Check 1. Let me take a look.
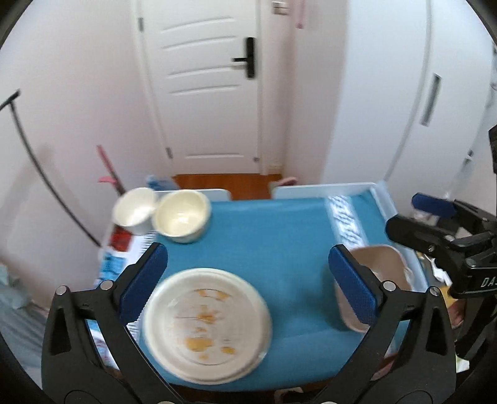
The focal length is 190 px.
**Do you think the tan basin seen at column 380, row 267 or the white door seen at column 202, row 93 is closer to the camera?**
tan basin

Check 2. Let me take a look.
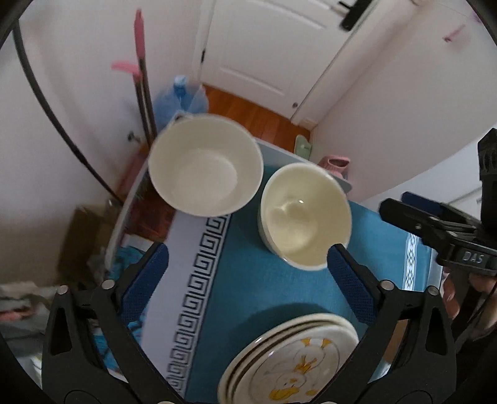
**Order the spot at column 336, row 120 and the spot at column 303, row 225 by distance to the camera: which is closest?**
spot at column 303, row 225

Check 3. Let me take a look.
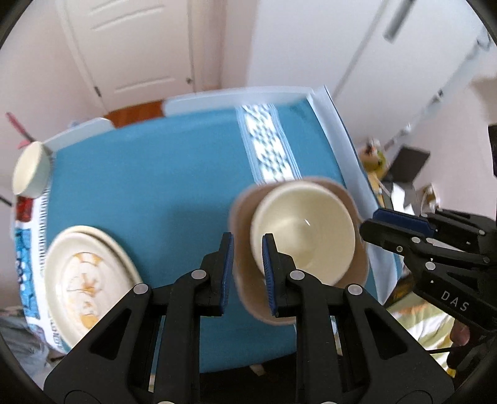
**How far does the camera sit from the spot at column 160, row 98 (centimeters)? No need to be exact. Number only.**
113

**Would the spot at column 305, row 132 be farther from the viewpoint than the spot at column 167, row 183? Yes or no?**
yes

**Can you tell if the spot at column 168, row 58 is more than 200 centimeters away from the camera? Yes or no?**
no

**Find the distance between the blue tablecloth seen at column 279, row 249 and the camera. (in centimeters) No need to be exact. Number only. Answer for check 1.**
40

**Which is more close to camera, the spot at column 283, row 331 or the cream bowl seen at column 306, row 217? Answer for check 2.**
spot at column 283, row 331

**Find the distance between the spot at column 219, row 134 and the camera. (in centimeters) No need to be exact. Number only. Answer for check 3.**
31

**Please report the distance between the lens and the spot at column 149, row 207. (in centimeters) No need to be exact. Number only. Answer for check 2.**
20

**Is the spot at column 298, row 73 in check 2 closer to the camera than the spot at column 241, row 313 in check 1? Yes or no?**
no

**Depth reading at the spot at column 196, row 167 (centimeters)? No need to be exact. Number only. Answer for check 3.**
29

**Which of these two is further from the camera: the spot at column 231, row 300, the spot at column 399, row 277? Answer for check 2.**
spot at column 399, row 277

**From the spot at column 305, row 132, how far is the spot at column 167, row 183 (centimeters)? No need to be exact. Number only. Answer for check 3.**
26

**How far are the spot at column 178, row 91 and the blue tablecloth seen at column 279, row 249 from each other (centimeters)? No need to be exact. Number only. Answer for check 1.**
118

